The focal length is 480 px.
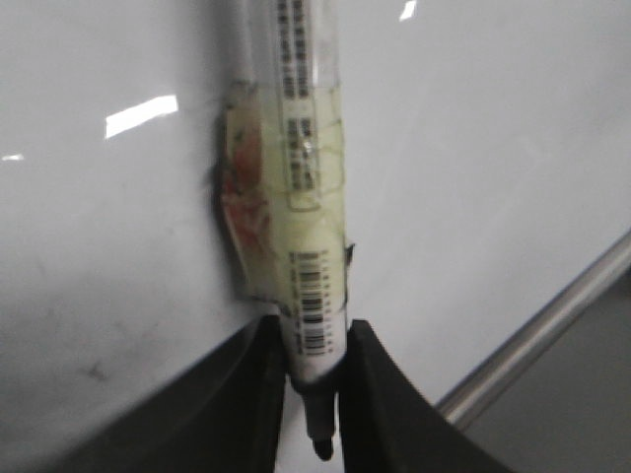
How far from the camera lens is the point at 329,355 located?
0.327ft

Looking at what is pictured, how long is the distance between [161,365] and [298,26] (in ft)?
0.270

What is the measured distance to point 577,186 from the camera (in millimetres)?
218

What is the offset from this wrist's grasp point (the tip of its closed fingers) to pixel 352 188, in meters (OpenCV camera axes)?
(0.011, -0.041, 0.019)

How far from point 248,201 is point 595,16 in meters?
0.170

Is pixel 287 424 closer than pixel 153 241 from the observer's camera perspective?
No

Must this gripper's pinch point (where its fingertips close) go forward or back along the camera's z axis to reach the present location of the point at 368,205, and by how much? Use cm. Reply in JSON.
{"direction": "forward", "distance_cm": 2.4}

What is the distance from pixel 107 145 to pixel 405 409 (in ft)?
0.230

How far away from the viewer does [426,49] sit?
13.7 cm

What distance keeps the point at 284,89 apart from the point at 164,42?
0.034 meters

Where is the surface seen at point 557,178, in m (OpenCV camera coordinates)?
(0.101, -0.016, 0.206)

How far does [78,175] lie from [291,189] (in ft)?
0.134

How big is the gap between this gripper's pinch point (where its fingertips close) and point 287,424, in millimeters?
41

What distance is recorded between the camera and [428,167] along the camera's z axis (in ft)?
0.499

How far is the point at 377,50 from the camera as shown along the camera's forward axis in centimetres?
12.6

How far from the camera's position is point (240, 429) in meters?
0.070

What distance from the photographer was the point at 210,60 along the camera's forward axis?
97 millimetres

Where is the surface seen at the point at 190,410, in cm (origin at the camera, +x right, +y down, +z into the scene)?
(-3.0, 4.7, 11.9)

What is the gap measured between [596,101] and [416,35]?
119 millimetres

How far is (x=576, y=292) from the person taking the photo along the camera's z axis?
22.9cm

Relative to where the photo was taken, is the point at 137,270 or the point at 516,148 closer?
the point at 137,270

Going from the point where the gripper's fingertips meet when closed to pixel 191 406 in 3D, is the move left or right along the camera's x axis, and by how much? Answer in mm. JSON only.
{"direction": "left", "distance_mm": 30}

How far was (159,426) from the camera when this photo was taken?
0.115 meters

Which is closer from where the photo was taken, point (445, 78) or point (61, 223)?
point (61, 223)

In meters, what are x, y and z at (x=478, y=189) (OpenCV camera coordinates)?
(0.057, -0.010, 0.173)

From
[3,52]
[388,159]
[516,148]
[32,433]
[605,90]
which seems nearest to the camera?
[3,52]

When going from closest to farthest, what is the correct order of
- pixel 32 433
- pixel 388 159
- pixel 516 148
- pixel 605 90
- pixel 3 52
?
1. pixel 3 52
2. pixel 32 433
3. pixel 388 159
4. pixel 516 148
5. pixel 605 90
